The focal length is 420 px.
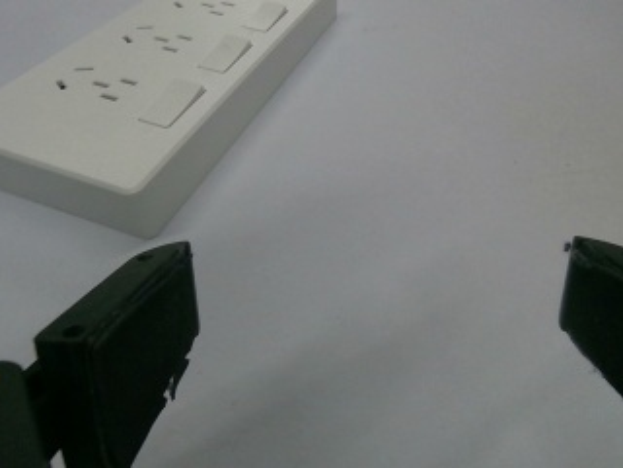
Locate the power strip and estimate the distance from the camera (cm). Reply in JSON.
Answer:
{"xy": [145, 100], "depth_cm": 17.9}

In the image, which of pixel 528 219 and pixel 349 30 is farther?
pixel 349 30

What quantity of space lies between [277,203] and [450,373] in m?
0.093

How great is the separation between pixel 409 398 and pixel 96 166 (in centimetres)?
13.2

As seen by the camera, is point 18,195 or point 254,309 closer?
point 254,309

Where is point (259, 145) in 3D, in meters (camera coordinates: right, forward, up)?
(-0.024, 0.201, 0.042)

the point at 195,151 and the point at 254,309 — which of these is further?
the point at 195,151

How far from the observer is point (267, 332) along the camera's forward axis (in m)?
0.141

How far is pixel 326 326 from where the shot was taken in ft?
0.467

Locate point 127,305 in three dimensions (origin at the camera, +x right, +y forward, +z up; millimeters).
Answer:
(-30, 71, -12)

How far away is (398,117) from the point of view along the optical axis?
0.715 ft

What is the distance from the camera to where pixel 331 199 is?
7.08 inches

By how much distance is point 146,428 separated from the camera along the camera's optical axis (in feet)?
0.245

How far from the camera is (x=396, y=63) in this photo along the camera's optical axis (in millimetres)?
253

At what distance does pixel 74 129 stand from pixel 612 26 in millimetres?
359

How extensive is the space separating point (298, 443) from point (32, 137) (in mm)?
144

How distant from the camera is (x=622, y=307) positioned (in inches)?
2.85

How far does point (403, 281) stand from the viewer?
0.154 m
